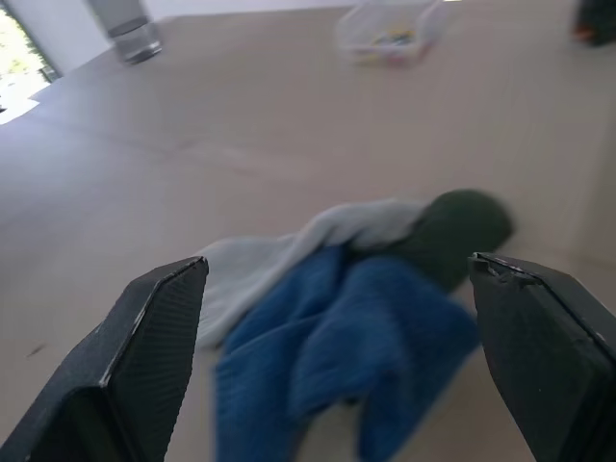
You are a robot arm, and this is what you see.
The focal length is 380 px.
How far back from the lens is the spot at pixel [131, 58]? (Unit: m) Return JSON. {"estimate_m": 0.708}
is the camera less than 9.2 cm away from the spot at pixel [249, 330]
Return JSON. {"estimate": false}
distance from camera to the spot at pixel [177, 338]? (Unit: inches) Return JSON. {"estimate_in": 3.1}
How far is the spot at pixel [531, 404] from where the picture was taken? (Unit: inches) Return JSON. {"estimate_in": 2.8}
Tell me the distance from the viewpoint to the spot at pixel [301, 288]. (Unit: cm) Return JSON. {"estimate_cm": 18.9}
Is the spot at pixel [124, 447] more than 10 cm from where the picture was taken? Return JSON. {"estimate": false}
